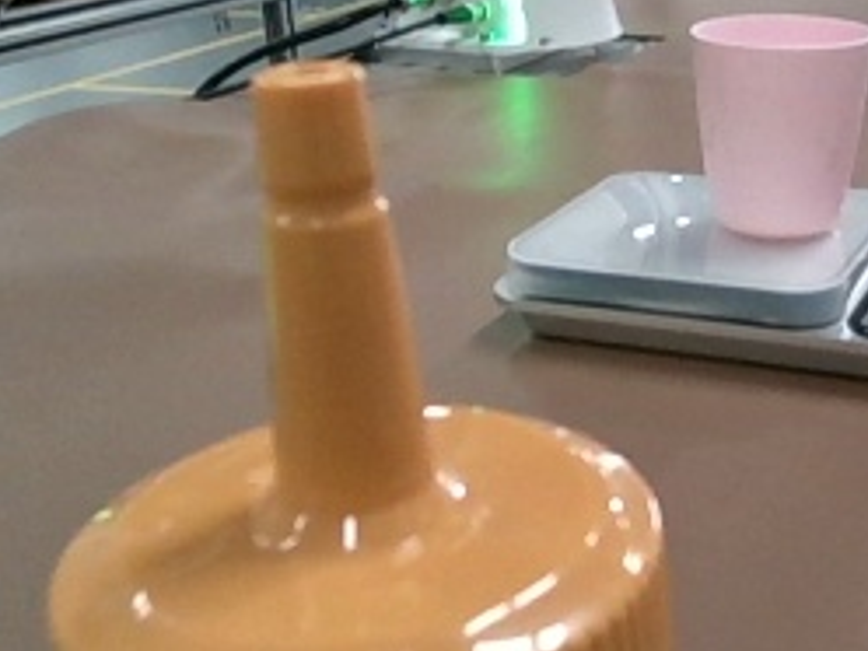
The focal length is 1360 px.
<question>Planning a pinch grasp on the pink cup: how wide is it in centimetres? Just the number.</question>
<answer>6.4</answer>
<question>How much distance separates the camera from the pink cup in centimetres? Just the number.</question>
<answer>53.2</answer>
